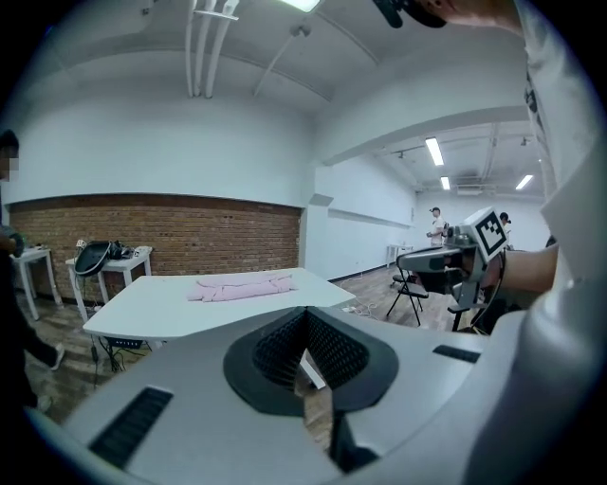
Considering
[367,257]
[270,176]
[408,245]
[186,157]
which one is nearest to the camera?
[186,157]

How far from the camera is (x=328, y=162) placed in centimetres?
200.3

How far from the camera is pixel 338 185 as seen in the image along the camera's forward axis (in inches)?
101.19

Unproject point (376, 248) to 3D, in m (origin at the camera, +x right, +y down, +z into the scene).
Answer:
(1.993, 0.292, 3.696)

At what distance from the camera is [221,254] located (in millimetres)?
1679

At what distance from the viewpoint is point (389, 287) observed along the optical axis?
101.80 inches

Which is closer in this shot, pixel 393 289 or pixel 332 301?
pixel 332 301

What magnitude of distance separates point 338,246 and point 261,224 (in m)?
1.606

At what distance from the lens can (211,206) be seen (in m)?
1.568

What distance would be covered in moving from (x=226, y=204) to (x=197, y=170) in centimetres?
53.3

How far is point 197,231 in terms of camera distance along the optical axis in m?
1.498

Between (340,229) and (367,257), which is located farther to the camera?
(367,257)

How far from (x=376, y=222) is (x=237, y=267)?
11.261 ft

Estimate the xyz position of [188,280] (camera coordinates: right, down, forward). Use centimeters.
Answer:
(-67.8, 25.2, 69.1)

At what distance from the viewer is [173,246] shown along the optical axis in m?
1.339

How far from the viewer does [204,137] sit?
50.67 inches

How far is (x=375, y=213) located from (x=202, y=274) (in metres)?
3.701

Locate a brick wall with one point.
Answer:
(153, 233)
